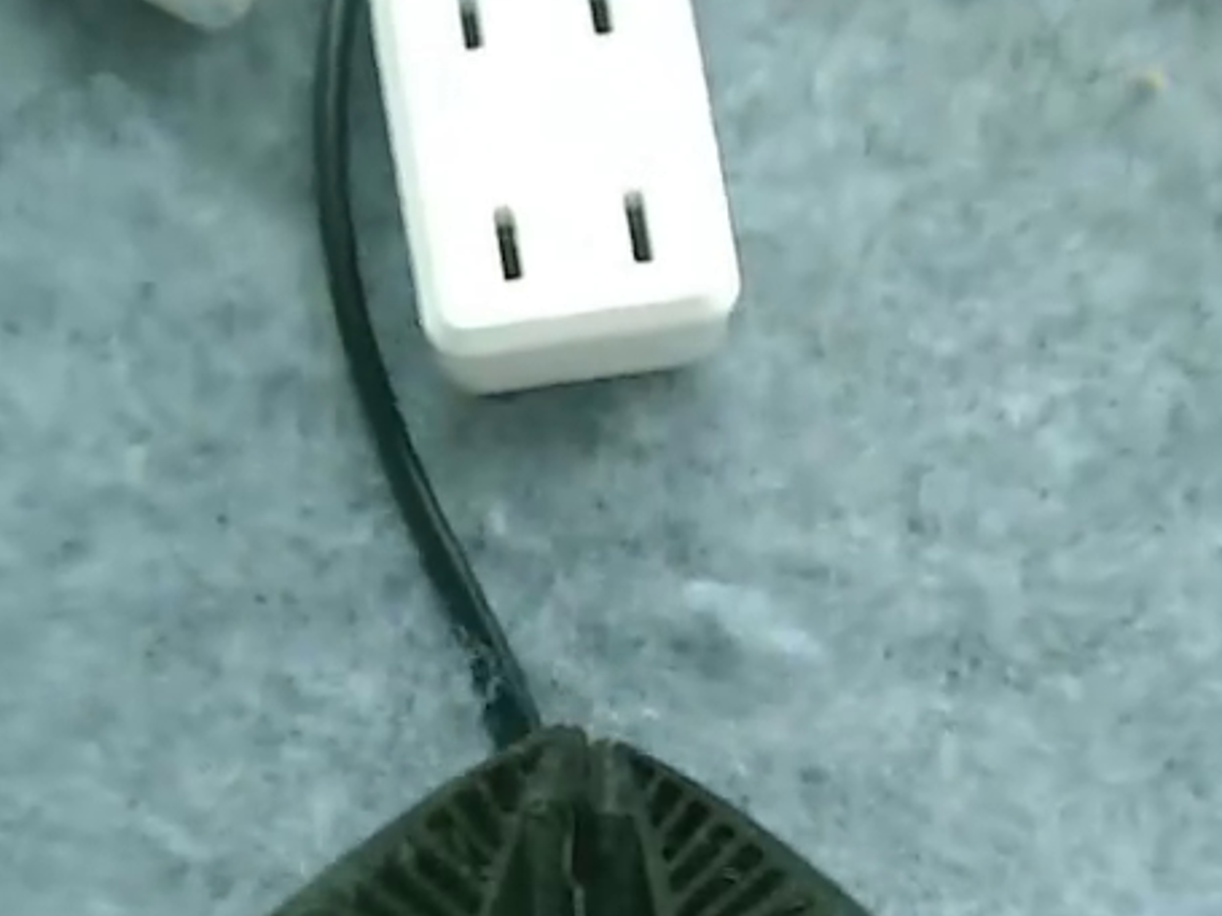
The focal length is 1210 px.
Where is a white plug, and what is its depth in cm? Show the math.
Position in the image: (557, 151)
Opposite edges: (392, 152), (708, 100)
Size in pixels = √((708 - 392)² + (152 - 100)²) = 320 px
Actual size ≈ 2.9 cm
Distance from the camera = focal length · actual size / size in pixels = 1210 · 2.9 / 320 = 11.0 cm
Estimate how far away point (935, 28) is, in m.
0.132
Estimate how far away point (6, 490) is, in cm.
12.3
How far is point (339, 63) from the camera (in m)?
0.126
